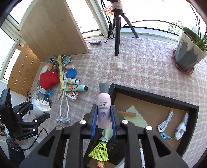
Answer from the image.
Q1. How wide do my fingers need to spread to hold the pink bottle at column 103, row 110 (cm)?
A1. 2.0 centimeters.

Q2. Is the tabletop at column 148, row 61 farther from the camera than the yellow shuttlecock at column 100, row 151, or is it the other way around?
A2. The tabletop.

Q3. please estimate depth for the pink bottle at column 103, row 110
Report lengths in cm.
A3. 11.3 centimeters.

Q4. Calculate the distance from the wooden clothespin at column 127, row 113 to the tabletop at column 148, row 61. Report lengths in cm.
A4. 20.4 centimeters.

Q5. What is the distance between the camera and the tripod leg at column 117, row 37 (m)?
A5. 0.252 meters.

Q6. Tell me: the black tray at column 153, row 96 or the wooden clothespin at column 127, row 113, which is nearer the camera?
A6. The black tray.

